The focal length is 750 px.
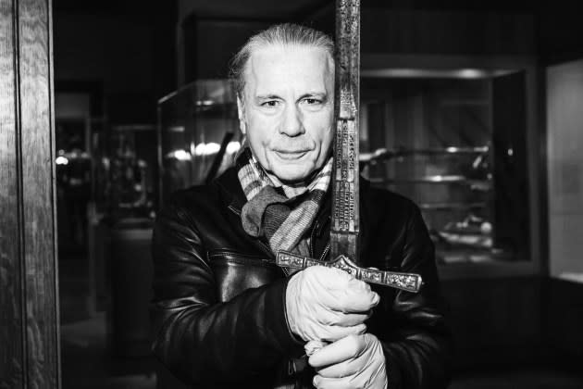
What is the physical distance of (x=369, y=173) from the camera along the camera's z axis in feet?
15.9

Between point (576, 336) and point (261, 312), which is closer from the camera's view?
point (261, 312)

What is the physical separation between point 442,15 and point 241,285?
3412 mm

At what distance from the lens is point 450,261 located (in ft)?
15.2

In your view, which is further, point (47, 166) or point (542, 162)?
point (542, 162)

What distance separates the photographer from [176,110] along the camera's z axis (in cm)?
488

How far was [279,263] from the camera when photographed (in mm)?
1297

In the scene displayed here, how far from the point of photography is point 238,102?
171cm

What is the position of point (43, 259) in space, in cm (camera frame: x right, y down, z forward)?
(-57, 15, 172)

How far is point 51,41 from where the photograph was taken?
1.73m

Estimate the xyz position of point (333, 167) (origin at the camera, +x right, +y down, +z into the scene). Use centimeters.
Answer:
(7, -5, 129)

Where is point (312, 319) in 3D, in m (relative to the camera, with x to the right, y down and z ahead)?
(0.04, 0.22, 1.28)

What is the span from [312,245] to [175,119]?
3.44 meters

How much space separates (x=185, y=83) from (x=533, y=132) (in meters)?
2.23

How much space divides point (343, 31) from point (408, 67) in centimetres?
335

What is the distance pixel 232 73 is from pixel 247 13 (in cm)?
304

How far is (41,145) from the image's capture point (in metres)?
1.70

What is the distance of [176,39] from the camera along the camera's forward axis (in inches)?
191

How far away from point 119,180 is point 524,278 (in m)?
2.89

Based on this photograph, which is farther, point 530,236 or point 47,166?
point 530,236

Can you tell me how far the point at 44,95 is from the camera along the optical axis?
171cm

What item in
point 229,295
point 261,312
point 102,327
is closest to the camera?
point 261,312

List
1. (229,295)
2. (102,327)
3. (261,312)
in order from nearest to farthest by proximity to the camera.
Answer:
(261,312)
(229,295)
(102,327)
